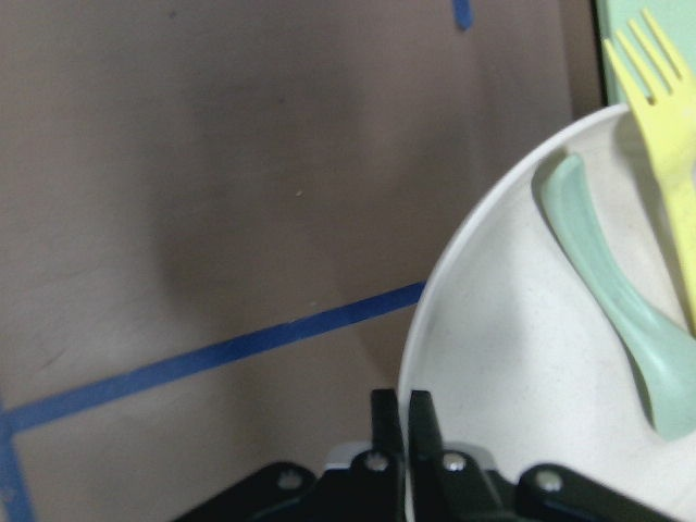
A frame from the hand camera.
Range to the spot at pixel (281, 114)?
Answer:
Maybe 22.3 centimetres.
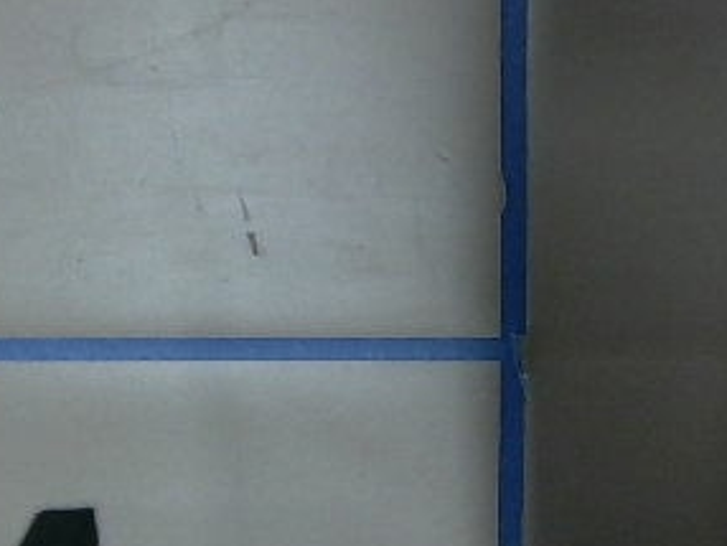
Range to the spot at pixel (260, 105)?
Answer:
Maybe 45.3 centimetres.
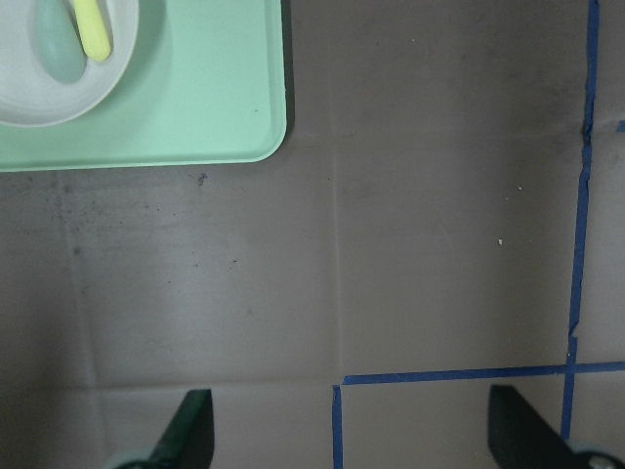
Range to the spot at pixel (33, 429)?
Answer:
Maybe 46.5 centimetres.
